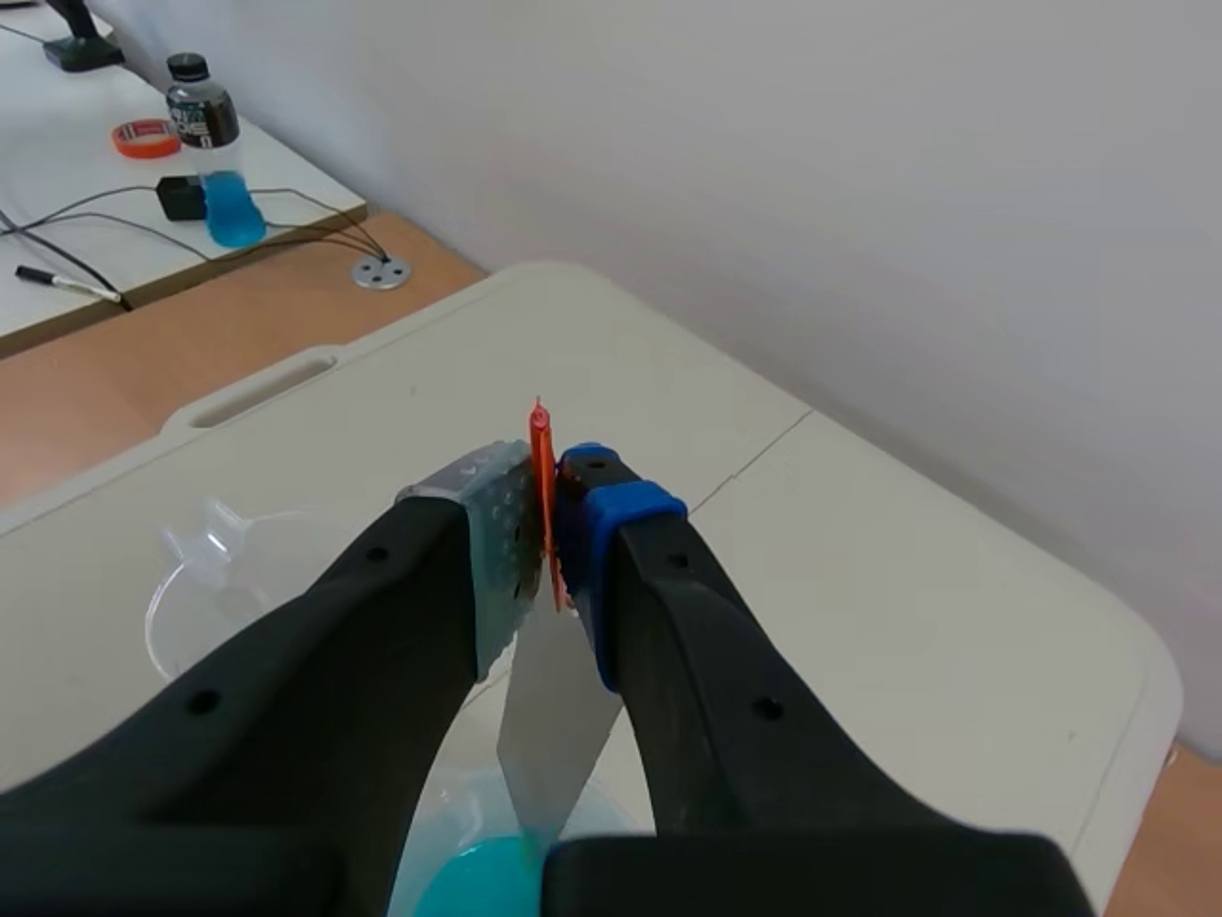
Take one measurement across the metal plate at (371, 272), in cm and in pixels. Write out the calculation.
Actual size ≈ 7.4 cm
Opposite edges: (352, 273), (411, 273)
Size in the image = 411 - 352 = 59 px
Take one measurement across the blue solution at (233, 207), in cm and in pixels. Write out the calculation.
Actual size ≈ 6.2 cm
Opposite edges: (206, 219), (252, 200)
Size in the image = sqrt((252 - 206)^2 + (219 - 200)^2) = 50 px
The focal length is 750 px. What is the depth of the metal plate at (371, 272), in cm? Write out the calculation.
Depth = focal length * actual size / size in the image = 750 * 7.4 / 59 = 94.1 cm
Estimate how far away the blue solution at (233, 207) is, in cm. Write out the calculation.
Depth = focal length * actual size / size in the image = 750 * 6.2 / 50 = 93.0 cm
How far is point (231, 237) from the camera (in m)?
0.953
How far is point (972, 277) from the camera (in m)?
0.556
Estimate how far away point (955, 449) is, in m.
0.641
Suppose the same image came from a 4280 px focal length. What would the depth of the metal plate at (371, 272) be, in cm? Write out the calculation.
Depth = focal length * actual size / size in the image = 4280 * 7.4 / 59 = 536.8 cm
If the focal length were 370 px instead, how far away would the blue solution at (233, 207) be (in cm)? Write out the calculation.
Depth = focal length * actual size / size in the image = 370 * 6.2 / 50 = 45.9 cm
